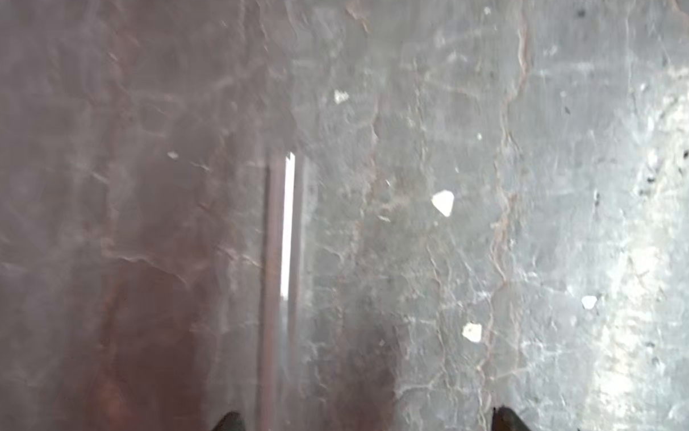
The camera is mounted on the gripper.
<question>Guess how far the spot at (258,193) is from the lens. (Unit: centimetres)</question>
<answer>That's 16.9 centimetres.</answer>
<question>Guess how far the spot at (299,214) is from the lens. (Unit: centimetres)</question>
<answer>That's 16.5 centimetres.</answer>
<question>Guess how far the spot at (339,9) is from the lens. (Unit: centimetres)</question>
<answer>That's 16.3 centimetres.</answer>
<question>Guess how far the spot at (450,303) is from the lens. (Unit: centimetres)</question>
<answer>That's 14.9 centimetres.</answer>
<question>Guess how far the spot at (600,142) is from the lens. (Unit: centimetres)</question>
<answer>That's 13.8 centimetres.</answer>
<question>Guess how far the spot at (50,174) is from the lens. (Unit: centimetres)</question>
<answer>That's 19.4 centimetres.</answer>
